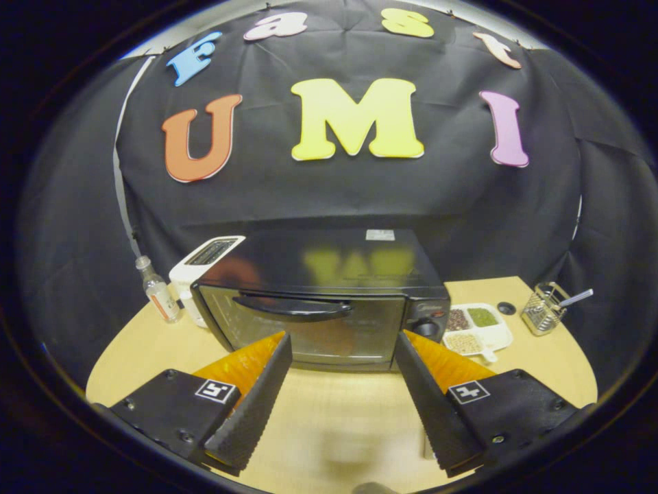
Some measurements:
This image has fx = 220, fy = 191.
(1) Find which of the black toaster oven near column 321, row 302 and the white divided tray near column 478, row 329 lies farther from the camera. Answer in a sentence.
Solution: Comparing the black toaster oven near column 321, row 302 with the white divided tray near column 478, row 329, the object at greater depth is the white divided tray.
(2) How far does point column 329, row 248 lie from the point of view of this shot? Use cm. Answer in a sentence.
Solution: The depth of point column 329, row 248 is 34.6 centimetres.
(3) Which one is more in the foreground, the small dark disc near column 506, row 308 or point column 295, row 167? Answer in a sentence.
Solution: Of point column 295, row 167 and the small dark disc near column 506, row 308, the one nearer the lens is the small dark disc near column 506, row 308.
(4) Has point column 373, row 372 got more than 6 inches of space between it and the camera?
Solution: Yep
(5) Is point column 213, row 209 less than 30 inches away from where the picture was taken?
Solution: Yep
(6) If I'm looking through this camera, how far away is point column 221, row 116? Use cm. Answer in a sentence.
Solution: The z-distance from the camera to point column 221, row 116 is 49.8 centimetres.
